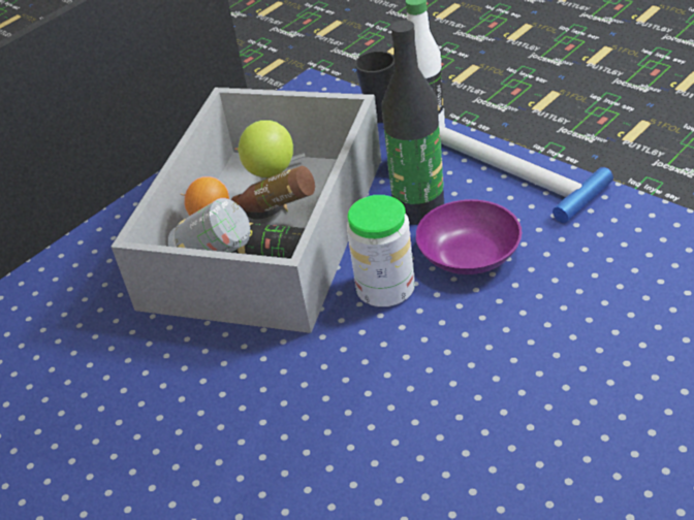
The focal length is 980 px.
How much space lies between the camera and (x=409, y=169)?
4.441 feet

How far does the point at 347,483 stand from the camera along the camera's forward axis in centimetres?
110.4

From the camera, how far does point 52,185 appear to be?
1707 mm

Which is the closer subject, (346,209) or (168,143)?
(346,209)

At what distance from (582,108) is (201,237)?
169.6 centimetres

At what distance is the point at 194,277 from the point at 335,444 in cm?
29.6

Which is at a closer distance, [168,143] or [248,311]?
[248,311]

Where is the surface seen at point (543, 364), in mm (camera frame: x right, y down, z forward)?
(239, 127, 1200)

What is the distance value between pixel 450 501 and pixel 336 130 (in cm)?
65.8

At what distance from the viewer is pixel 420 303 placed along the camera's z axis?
4.268 ft

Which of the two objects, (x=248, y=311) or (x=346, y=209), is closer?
(x=248, y=311)

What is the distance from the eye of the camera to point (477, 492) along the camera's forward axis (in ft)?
3.531

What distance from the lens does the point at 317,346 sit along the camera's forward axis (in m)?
1.266

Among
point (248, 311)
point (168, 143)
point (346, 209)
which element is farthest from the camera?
point (168, 143)

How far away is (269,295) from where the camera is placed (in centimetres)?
125.7

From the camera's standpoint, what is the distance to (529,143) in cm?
262.7

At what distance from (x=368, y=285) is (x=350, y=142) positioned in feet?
0.742

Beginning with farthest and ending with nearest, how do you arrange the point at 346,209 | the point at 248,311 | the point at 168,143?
the point at 168,143 > the point at 346,209 > the point at 248,311

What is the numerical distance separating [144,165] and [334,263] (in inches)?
25.47

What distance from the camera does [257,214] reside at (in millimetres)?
1442

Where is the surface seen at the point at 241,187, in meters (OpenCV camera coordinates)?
(-0.166, -0.114, 1.533)

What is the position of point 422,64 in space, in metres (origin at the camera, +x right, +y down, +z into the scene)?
(0.114, -0.295, 1.478)

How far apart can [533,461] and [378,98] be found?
704 mm
